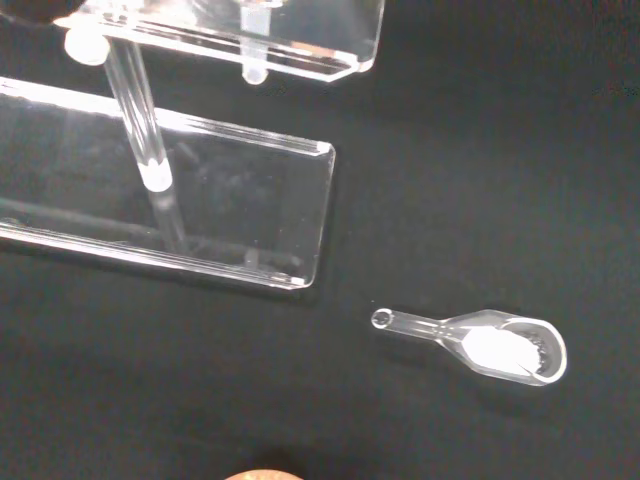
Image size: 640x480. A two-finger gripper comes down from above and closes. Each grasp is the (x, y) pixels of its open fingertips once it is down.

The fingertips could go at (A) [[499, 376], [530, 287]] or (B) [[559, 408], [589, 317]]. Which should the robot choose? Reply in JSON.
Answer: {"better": "A", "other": "slips"}

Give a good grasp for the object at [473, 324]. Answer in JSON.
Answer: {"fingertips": [[494, 363], [519, 301]]}

